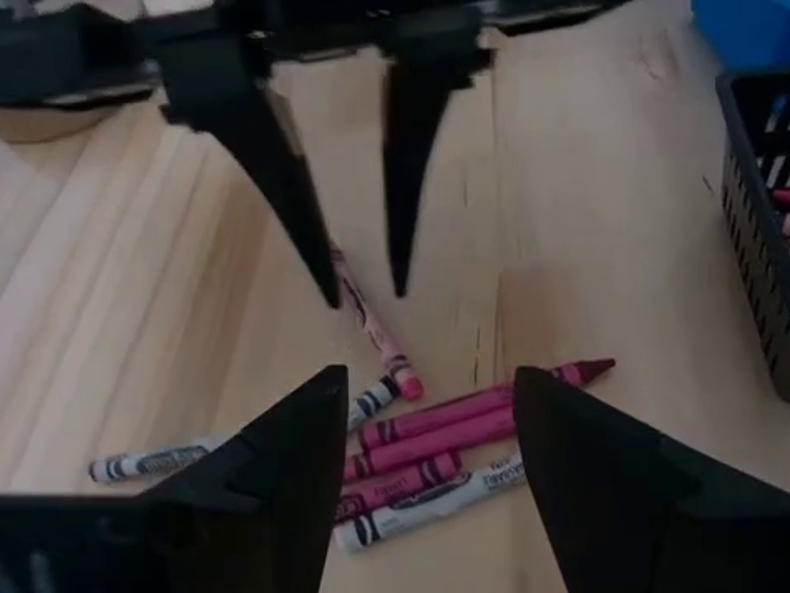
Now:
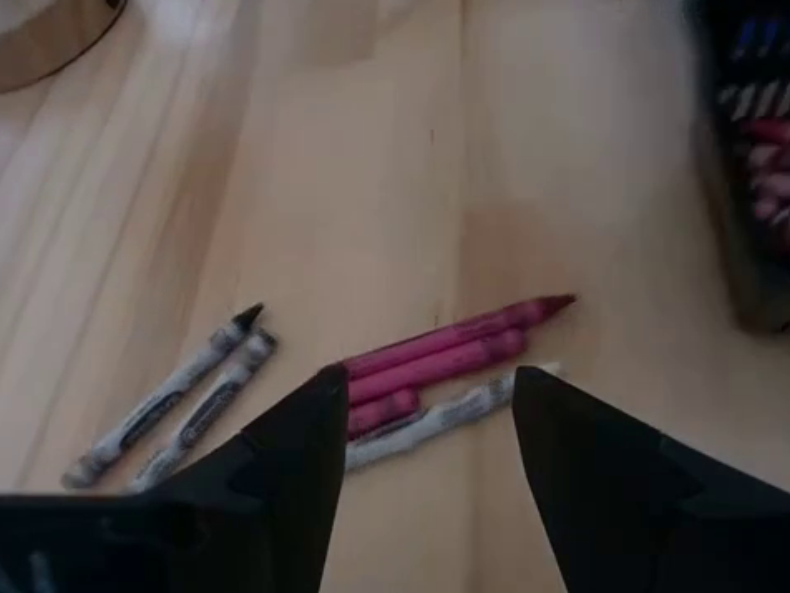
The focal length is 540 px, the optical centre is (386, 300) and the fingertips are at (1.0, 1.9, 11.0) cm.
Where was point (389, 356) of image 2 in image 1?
[430, 418]
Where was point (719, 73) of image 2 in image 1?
[750, 145]
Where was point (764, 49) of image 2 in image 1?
out of view
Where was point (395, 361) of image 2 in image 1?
[436, 423]
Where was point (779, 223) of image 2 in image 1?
out of view
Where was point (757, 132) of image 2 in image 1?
[788, 200]
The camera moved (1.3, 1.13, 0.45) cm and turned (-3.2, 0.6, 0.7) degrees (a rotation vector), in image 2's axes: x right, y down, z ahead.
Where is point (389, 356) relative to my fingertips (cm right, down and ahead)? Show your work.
Match in image 1: (430, 418)
Lens distortion: small
Corrected for the turn = (430, 418) rotated by (3.2, -0.6, -0.7) degrees = (425, 386)
Disparity in x = 425 − 389 = 36 px
Pixels from centre = 425 − 386 = 39 px
Depth = (focal length × move right − pixels from centre × move ahead) ÷ disparity = (540 × 1.3 − 39 × 0.45) ÷ 36 = (702 − 17.55) ÷ 36 = 684.45 ÷ 36 = 19.0 cm
Right of the camera = (x − centre x) × depth ÷ focal length = (389 − 386) × 19.0 ÷ 540 = 0.1 cm
Down from the camera = (y − centre y) × depth ÷ focal length = (356 − 300) × 19.0 ÷ 540 = 2.0 cm
Offset = (right, down, depth) − fingertips = (0.1, 2.0, 19.0) − (1.0, 1.9, 11.0) = (-0.9, 0.1, 8.0) cm
Between the fingers? no
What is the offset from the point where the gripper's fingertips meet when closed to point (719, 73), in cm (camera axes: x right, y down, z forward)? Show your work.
Match in image 1: (750, 145)
Lens distortion: small
Corrected for the turn = (750, 145) rotated by (3.2, -0.6, -0.7) degrees = (746, 109)
Disparity in y = 109 − 73 = 36 px
Pixels from centre = 109 − 300 = -191 px
Depth = (focal length × move down − pixels from centre × move ahead) ÷ disparity = (540 × 1.13 − (-191) × 0.45) ÷ 36 = (610.2 − (-85.95)) ÷ 36 = 696.15 ÷ 36 = 19.3 cm
Right of the camera ≈ 12.1 cm
Down from the camera ≈ -8.2 cm
Offset = (right, down, depth) − fingertips = (12.1, -8.2, 19.3) − (1.0, 1.9, 11.0) = (11.1, -10.1, 8.3) cm
Between the fingers? no
